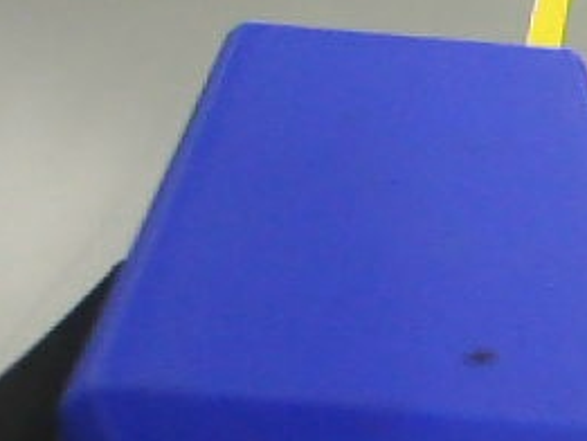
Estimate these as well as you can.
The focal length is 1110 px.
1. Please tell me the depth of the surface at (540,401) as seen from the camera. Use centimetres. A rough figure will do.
roughly 8 centimetres
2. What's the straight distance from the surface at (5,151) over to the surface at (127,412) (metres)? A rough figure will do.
roughly 1.52 metres
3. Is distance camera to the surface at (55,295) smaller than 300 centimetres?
yep
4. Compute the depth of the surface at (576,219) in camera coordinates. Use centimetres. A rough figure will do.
roughly 10 centimetres
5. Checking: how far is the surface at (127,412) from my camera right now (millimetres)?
roughly 81 millimetres
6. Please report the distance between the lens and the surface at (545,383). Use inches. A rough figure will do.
roughly 3 inches
